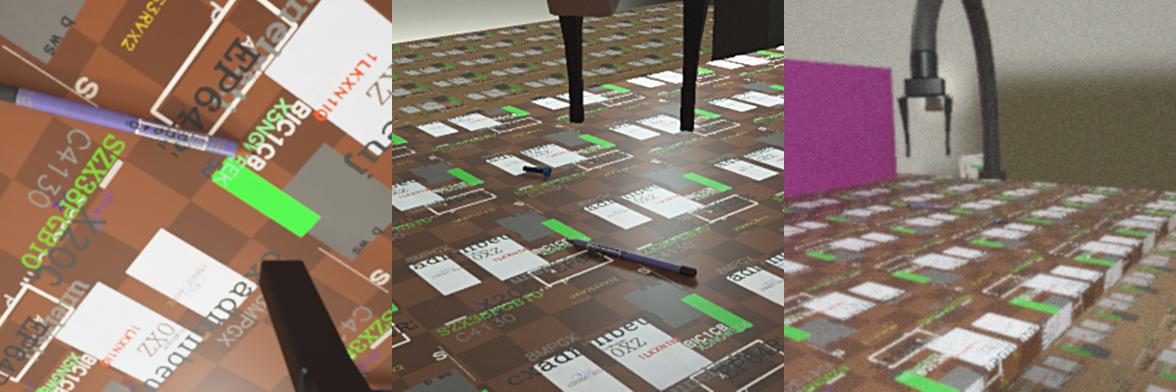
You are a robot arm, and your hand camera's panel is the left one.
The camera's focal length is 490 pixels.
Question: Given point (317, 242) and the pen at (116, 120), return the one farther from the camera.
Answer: Point (317, 242)

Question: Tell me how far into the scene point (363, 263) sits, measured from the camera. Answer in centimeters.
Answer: ~25.9 cm

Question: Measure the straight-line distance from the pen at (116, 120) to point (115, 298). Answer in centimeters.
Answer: ~10.0 cm

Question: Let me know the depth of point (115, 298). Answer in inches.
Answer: ~10.0 in

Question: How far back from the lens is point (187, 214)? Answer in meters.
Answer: ~0.236 m

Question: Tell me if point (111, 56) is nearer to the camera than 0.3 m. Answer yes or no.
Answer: Yes

